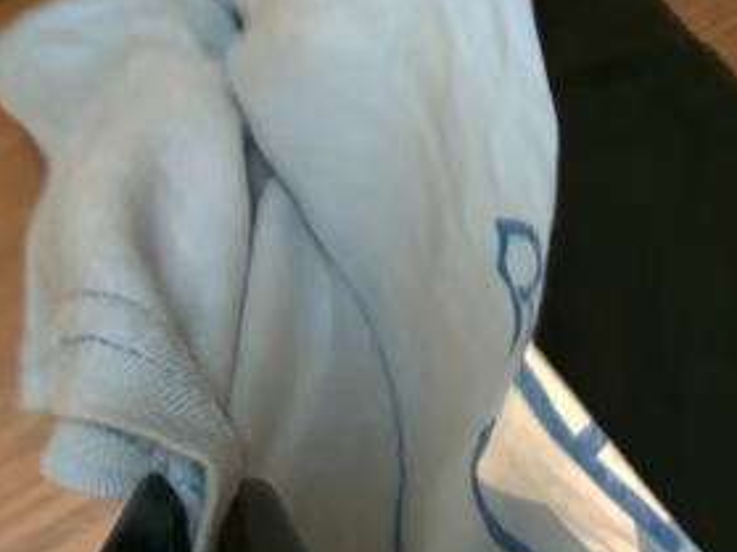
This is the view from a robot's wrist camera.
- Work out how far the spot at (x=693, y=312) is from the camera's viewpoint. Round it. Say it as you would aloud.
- Twenty-six centimetres.
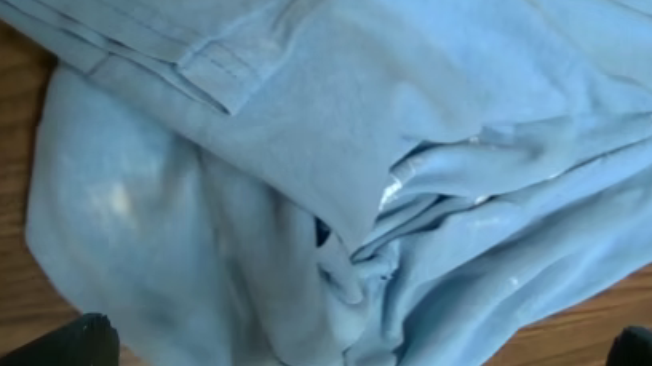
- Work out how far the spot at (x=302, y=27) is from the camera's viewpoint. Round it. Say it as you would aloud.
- Twenty centimetres.
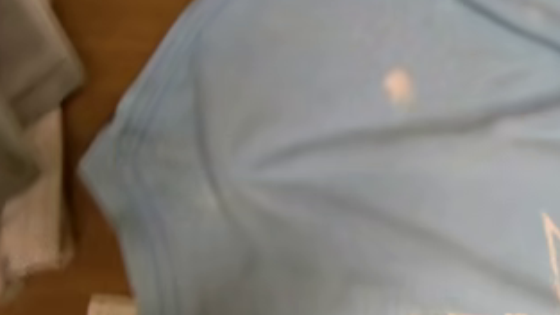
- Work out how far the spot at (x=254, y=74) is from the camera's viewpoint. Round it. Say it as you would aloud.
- Thirty centimetres.
